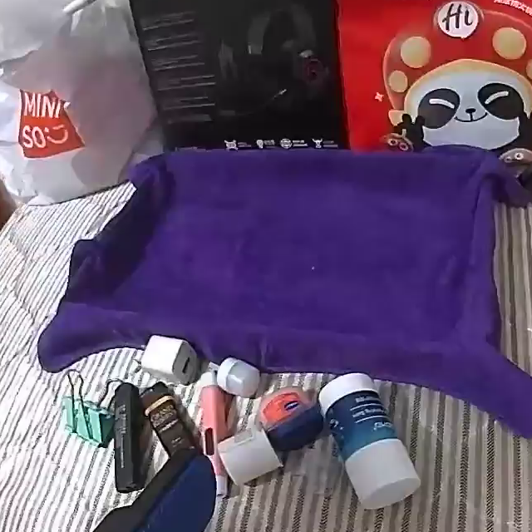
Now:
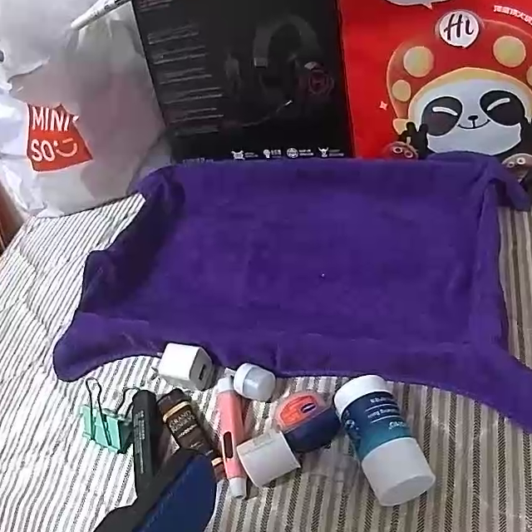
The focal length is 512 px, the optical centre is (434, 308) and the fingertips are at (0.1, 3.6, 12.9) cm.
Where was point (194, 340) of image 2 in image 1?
[179, 332]
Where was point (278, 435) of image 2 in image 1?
[260, 432]
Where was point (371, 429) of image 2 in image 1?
[356, 429]
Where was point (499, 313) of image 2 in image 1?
[491, 312]
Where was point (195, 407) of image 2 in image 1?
[178, 402]
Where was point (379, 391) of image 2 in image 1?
[365, 390]
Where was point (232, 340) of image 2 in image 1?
[219, 333]
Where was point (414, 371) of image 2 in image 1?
[403, 369]
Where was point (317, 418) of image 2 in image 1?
[301, 416]
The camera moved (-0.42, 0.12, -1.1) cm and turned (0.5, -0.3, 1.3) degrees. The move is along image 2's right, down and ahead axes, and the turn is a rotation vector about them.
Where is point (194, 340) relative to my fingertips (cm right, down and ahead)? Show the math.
In image 1: (179, 332)
Lens distortion: too large to triangulate
Estimated depth ~ 33.5 cm
Right of the camera ~ -17.1 cm
Down from the camera ~ 2.3 cm
Offset = (right, down, depth) - fingertips = (-17.1, 2.3, 33.5) - (0.1, 3.6, 12.9) = (-17.2, -1.3, 20.6) cm
Would closing now pinch that exact spot? no
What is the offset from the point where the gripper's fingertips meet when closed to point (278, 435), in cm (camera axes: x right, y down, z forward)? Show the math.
In image 1: (260, 432)
Lens distortion: too large to triangulate
Estimated depth ~ 29.0 cm
Right of the camera ~ -9.4 cm
Down from the camera ~ 7.6 cm
Offset = (right, down, depth) - fingertips = (-9.4, 7.6, 29.0) - (0.1, 3.6, 12.9) = (-9.5, 4.0, 16.1) cm
Would closing now pinch that exact spot? no
